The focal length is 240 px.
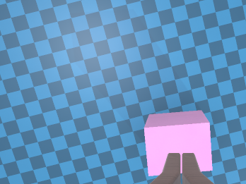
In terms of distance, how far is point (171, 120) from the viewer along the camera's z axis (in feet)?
0.68

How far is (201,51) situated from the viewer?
0.744 feet

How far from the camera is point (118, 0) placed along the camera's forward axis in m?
0.24

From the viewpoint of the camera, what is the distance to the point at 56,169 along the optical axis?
0.27m

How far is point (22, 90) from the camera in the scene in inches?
10.53

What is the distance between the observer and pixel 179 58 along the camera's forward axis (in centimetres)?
23.2

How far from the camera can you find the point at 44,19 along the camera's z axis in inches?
10.01
